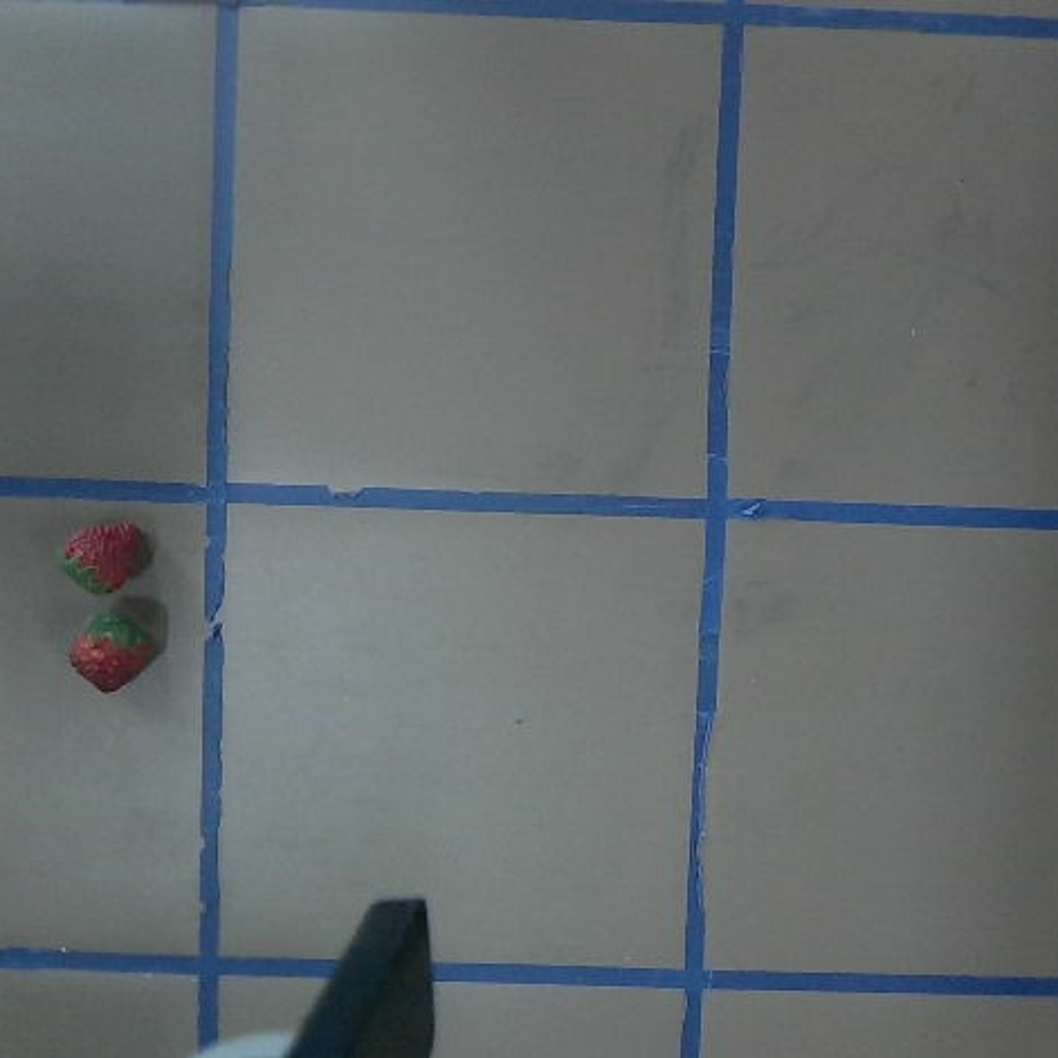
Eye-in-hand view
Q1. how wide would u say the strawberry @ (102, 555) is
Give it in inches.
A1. 1.5 inches

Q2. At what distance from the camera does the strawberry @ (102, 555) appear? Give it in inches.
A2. 18.9 inches

